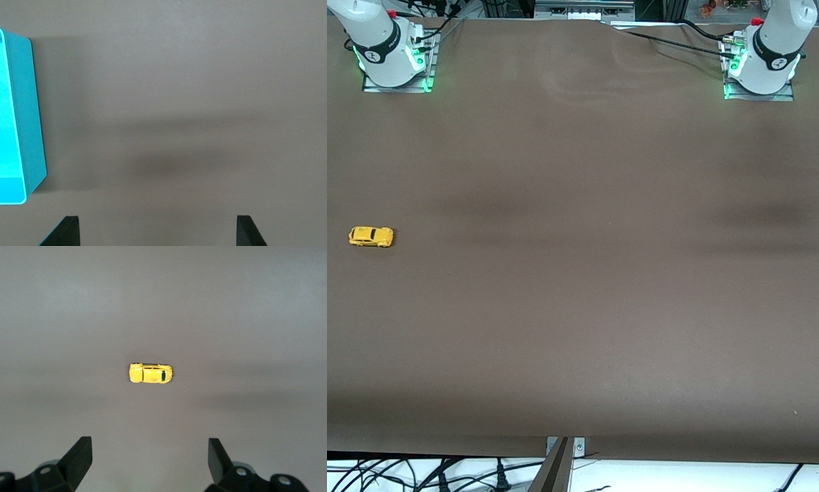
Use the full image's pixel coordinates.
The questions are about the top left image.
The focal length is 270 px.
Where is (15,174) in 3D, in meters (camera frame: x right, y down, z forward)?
(-0.334, 0.117, 0.616)

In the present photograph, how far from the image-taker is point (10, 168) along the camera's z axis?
0.613 metres

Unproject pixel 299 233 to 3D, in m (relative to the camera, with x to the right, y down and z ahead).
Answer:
(0.320, 0.258, 0.609)

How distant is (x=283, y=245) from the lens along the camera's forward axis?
24.33 inches

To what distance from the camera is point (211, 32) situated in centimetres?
52.0

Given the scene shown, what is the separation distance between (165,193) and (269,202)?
9.28 inches

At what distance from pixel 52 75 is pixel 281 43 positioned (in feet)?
1.546

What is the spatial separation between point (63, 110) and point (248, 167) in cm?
42.0

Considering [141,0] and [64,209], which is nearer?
[141,0]

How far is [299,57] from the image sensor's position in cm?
52.0

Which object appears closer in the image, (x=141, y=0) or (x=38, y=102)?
(x=141, y=0)

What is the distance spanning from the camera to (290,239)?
0.614m

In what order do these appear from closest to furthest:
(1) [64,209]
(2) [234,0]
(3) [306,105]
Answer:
(2) [234,0] → (3) [306,105] → (1) [64,209]

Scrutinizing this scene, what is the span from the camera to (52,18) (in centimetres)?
53.3

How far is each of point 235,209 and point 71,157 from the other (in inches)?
15.30

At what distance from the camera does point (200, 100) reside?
552 millimetres

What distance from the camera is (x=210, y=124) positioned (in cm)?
56.2
